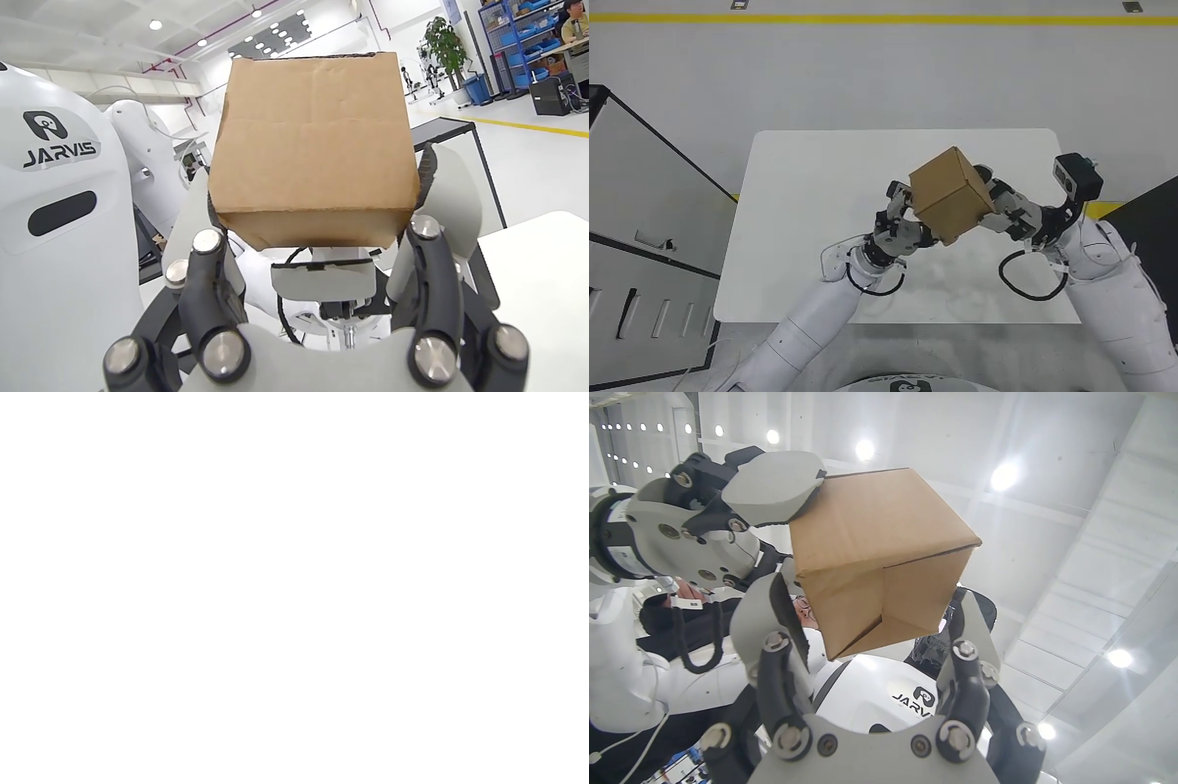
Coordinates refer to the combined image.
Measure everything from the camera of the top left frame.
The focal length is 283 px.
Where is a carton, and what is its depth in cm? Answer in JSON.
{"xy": [312, 149], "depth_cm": 10.2}
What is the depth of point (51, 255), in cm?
22.7
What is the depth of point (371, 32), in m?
6.826
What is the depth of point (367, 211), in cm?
9.5
